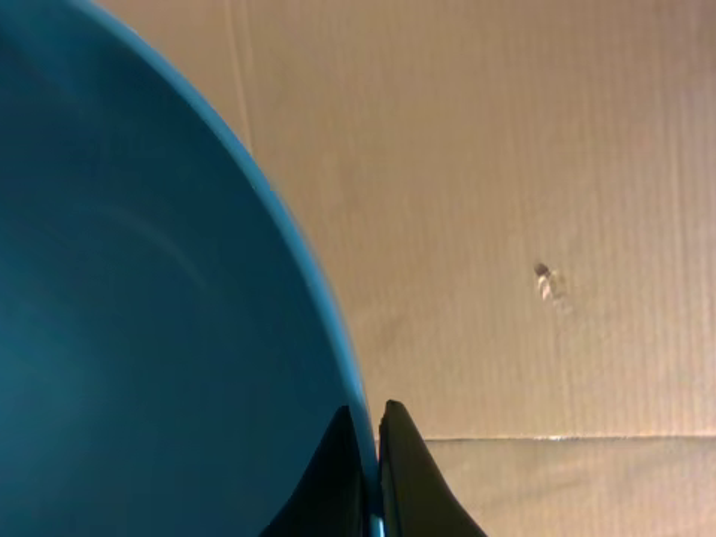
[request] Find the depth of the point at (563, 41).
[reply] 28.3 centimeters
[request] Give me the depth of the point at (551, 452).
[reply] 33.0 centimeters
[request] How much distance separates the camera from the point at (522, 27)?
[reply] 28.7 centimeters
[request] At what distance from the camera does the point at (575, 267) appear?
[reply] 30.3 centimeters
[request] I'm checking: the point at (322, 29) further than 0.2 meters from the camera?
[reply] yep
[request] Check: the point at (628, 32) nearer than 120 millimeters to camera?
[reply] nope
